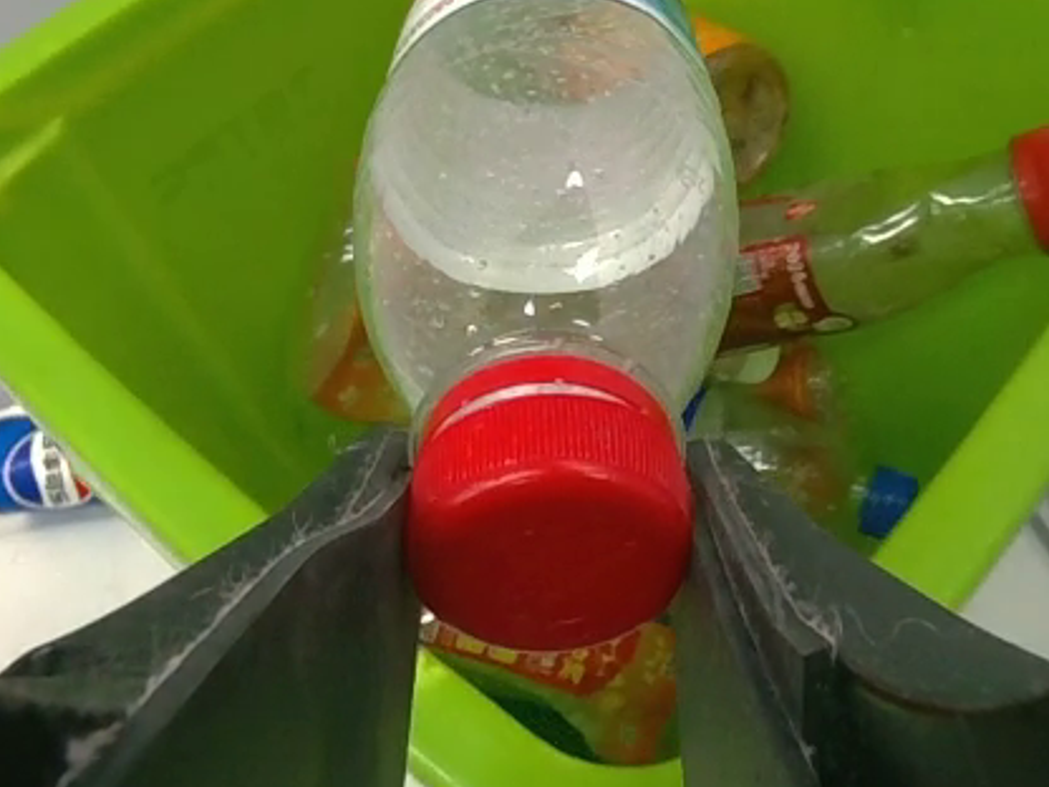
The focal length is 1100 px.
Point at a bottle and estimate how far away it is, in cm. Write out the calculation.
Location: (548, 192)
Opposite edges: (356, 256), (730, 256)
Size in pixels = 730 - 356 = 374 px
True size ≈ 5.6 cm
Distance = focal length * true size / size in pixels = 1100 * 5.6 / 374 = 16.5 cm
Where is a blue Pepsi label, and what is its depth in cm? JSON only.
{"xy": [28, 478], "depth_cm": 61.9}
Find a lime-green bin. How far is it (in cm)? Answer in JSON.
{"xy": [109, 192], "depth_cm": 35.2}
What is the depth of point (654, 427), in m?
0.124
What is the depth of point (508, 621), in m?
0.122
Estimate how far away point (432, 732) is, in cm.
19.2
